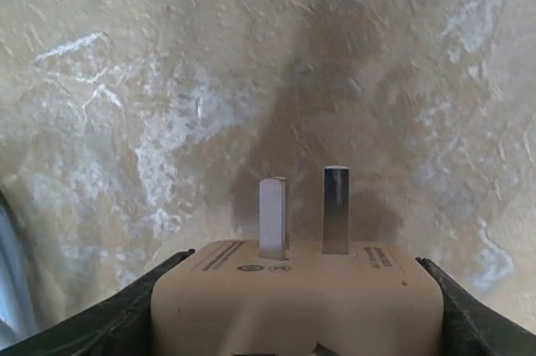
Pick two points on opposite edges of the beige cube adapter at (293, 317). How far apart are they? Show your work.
Physical span ≈ 5.2 cm
Opposite edges: (153, 317), (441, 317)
Span in the image = 441 − 153 = 288 px
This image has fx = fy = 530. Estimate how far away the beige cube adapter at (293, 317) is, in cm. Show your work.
Distance = focal length × physical span ÷ span in the image = 530 × 5.2 ÷ 288 = 9.6 cm
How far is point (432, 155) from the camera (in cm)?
15.0
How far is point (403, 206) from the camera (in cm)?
15.9
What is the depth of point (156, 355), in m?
0.098
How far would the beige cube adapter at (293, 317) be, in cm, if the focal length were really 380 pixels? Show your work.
Distance = focal length × physical span ÷ span in the image = 380 × 5.2 ÷ 288 = 6.9 cm
